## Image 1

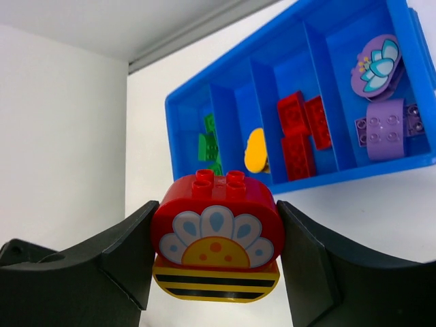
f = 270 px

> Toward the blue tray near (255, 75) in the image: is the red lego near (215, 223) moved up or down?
Up
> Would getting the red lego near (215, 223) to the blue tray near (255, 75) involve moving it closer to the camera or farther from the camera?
Farther
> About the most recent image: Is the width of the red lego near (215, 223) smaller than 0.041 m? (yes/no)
No
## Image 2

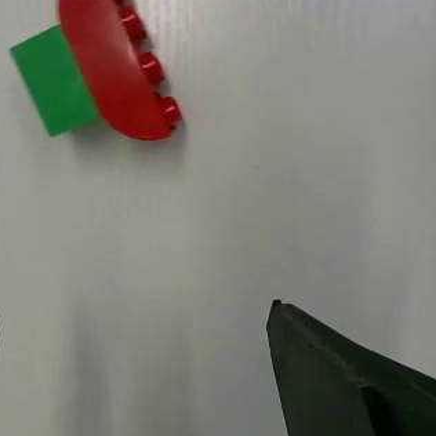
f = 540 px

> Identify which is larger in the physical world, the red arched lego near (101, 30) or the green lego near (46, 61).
The red arched lego
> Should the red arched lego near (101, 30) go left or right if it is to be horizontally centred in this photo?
Right
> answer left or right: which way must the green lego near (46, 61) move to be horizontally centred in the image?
Right
